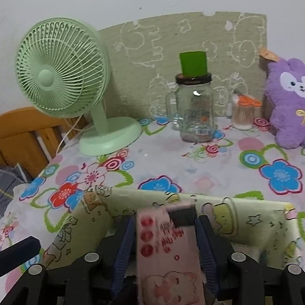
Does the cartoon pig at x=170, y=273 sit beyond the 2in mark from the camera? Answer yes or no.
yes
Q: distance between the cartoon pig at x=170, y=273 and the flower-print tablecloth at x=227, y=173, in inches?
about 9.7in
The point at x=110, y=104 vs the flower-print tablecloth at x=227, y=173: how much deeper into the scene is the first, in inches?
about 10.3in
